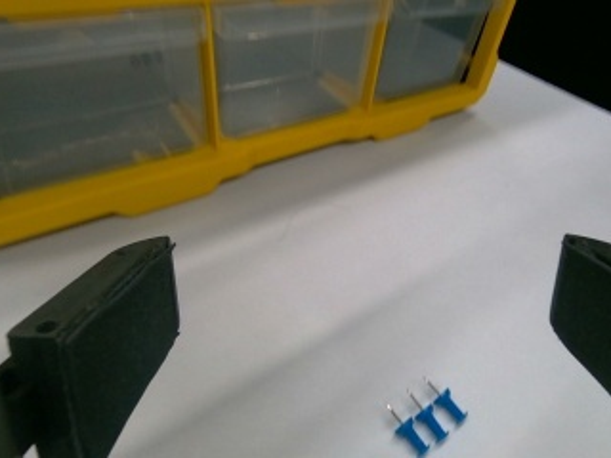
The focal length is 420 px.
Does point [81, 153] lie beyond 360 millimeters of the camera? no
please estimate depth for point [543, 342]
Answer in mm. That's 201 millimeters.
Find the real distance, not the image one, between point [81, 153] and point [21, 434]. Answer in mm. About 189 millimeters.
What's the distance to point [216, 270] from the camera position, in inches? 8.6 inches.
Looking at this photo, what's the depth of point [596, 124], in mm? Its depth is about 383 millimeters.
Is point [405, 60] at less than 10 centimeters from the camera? no
